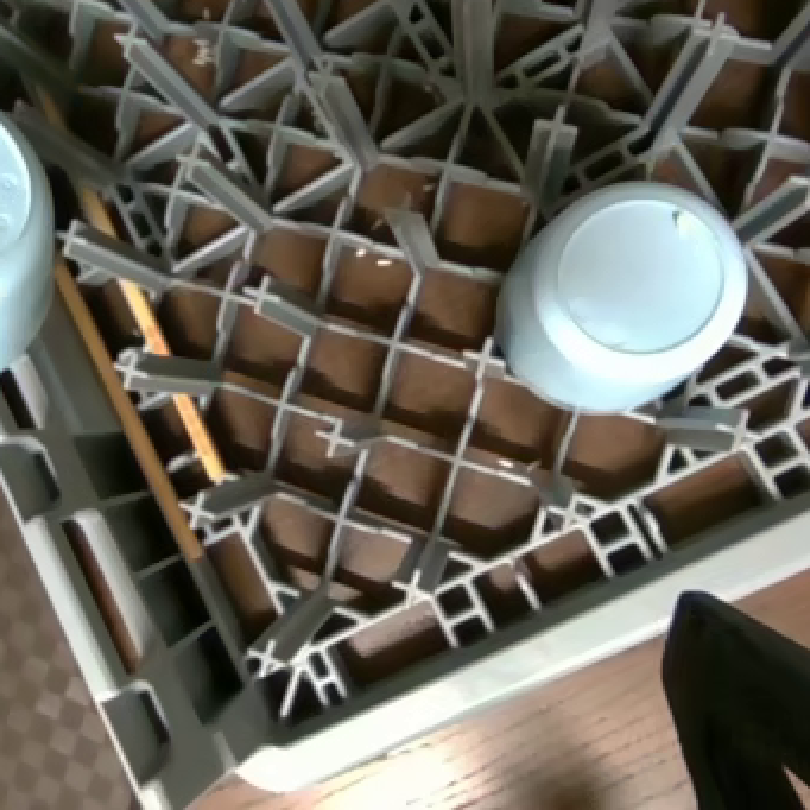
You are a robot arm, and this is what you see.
Ignore everything else; how wide is the small white cup at (621, 307)?
(a) 6 centimeters
(b) 12 centimeters
=> a
Need to know how long the small white cup at (621, 307) is before moving on.
(a) 8 centimeters
(b) 1 centimeter
(c) 2 centimeters
(d) 4 centimeters
=> a
How far away from the viewer does the small white cup at (621, 307) sit?
(a) 21 centimeters
(b) 42 centimeters
=> a
